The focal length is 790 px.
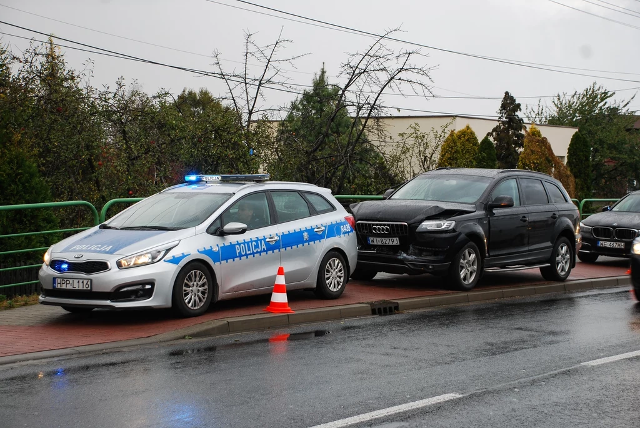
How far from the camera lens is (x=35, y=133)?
50.1 feet

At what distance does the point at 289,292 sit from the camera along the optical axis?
39.3 feet

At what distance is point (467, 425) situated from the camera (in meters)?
5.41

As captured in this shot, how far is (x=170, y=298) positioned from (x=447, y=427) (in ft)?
14.9

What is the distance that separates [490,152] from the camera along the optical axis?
48094 millimetres

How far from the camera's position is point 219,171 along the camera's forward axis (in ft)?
51.6

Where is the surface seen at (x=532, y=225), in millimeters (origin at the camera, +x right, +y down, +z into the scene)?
(3716, 207, 13836)

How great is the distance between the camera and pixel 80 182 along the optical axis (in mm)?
15742

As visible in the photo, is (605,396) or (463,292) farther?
(463,292)

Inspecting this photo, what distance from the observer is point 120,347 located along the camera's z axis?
802 cm

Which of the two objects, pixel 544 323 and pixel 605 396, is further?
pixel 544 323

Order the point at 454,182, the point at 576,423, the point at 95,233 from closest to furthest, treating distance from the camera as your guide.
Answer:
the point at 576,423 < the point at 95,233 < the point at 454,182

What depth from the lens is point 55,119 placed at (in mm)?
15398

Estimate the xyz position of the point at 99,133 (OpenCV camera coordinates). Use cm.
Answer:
(-436, -160, 1568)

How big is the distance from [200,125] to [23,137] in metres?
3.39

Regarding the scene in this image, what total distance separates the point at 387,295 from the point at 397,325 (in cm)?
222

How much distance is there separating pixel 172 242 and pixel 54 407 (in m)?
3.57

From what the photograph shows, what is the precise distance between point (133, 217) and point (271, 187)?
189 cm

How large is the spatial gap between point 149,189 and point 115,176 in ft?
2.52

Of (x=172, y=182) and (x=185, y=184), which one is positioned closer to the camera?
(x=185, y=184)

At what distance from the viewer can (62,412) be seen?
5652mm

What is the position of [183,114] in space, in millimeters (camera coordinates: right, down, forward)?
(-2927, -2143, 16984)

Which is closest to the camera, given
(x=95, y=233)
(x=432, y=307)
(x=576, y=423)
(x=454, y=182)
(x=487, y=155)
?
(x=576, y=423)
